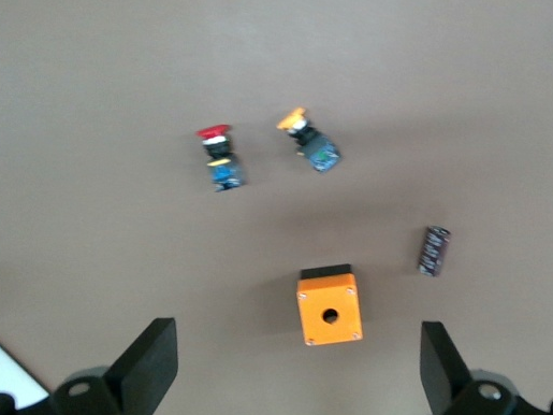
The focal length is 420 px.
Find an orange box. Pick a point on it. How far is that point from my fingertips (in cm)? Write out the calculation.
Where the fingertips would meet: at (302, 331), depth ≈ 16.4 cm
Orange box: at (325, 290), depth ≈ 52.1 cm
Forward = object depth − fingertip depth = 52.1 − 16.4 = 35.7 cm
Right of the fingertips ≈ 0.5 cm
Down from the fingertips ≈ 7.9 cm
Total distance = √(forward² + right² + down²) = √(35.7² + 0.5² + 7.9²) = 36.6 cm
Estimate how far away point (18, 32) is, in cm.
49.1
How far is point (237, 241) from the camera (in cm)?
56.3
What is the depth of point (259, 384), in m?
0.62
